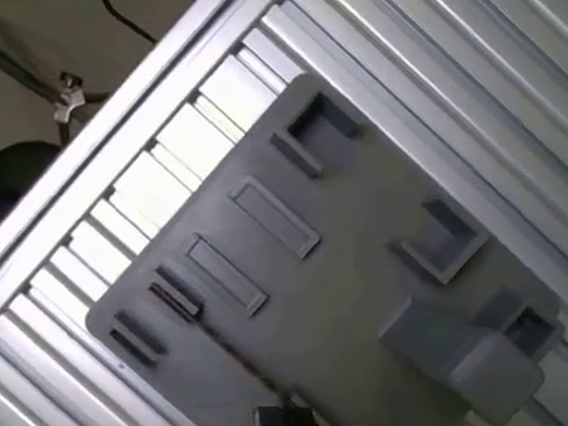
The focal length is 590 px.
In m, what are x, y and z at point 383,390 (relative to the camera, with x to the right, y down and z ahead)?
(0.061, 0.109, 0.359)

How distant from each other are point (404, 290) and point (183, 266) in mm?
134

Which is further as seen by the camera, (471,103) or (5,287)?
(471,103)

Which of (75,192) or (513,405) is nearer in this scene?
(513,405)

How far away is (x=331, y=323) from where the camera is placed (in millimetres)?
357

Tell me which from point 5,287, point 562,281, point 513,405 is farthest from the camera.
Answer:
point 562,281

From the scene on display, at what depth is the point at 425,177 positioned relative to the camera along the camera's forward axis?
368mm

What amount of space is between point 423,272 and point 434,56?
0.13 meters

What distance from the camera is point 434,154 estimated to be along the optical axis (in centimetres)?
37.3

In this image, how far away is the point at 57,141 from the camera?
3.665ft

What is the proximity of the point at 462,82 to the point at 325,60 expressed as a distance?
0.09 metres

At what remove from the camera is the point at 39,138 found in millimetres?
1107

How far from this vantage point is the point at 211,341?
0.35m

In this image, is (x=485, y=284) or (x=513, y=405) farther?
(x=485, y=284)

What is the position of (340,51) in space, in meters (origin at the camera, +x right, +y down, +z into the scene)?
(0.033, -0.097, 0.372)

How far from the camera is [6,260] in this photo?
1.160 ft

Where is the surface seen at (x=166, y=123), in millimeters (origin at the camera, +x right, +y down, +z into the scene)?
(-73, -55, 366)

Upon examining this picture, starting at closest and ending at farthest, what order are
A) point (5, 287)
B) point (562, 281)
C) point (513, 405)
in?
point (513, 405) < point (5, 287) < point (562, 281)

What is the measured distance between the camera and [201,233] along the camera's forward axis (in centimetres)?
35.1

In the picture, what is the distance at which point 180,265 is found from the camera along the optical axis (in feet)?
1.14

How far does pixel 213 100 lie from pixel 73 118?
56.3 centimetres

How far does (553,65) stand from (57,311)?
13.34 inches

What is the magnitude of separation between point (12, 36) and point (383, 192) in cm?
99.1
